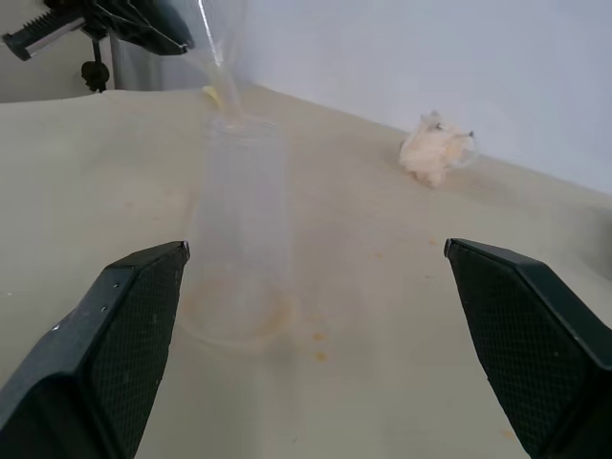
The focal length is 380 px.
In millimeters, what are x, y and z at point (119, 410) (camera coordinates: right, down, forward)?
(-31, 31, 63)

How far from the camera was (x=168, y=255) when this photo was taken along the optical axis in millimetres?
90

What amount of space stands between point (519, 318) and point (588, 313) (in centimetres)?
1.1

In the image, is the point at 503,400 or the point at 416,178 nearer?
the point at 503,400

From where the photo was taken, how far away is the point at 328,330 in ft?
0.828

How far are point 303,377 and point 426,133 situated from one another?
1.201 ft

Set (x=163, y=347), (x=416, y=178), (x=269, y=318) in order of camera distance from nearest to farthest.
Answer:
(x=163, y=347) < (x=269, y=318) < (x=416, y=178)

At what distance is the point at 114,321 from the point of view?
0.061 m

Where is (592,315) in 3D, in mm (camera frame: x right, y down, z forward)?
(49, 15, 63)

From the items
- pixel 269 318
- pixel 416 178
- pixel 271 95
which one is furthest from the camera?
pixel 271 95

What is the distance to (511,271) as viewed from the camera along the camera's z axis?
0.074 metres

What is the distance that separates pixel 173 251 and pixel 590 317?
0.087m

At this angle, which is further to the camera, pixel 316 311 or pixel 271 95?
pixel 271 95

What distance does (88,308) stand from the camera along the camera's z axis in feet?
0.212

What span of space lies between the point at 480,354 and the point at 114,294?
78 millimetres

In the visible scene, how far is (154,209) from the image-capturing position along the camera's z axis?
35.2cm

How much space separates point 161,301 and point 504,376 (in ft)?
0.239

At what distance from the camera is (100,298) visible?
6.6 cm

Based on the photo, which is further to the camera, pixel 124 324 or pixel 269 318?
pixel 269 318

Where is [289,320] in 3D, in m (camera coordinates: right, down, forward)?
(-0.008, 0.063, 0.257)

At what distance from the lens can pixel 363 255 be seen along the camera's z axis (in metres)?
0.333

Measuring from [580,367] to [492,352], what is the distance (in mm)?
22

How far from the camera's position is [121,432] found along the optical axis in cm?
6.4
